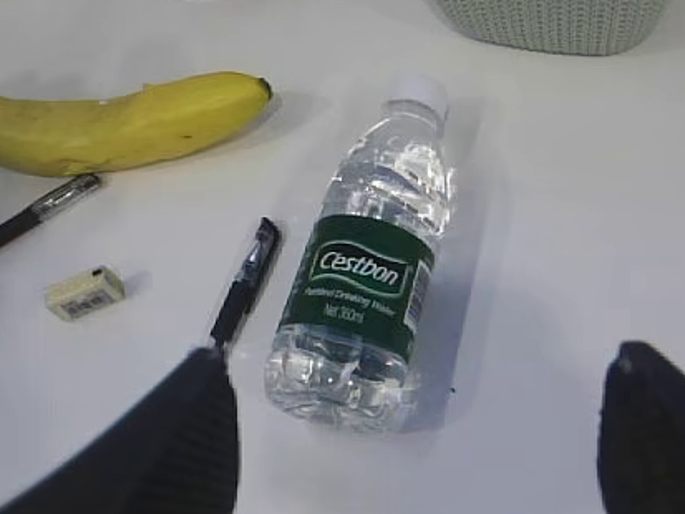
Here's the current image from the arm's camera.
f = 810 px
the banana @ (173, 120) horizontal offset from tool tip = 12 centimeters to the left
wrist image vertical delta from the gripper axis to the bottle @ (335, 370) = 13 centimeters down
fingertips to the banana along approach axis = 32 centimeters
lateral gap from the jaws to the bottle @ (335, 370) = 3 centimeters to the left
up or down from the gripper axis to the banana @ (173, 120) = down
